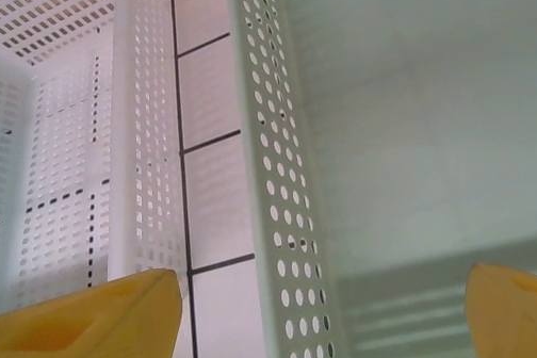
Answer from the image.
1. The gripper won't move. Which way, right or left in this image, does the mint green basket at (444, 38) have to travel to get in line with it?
Left.
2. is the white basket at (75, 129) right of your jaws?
No.
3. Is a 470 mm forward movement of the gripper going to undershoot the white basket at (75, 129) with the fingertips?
No.
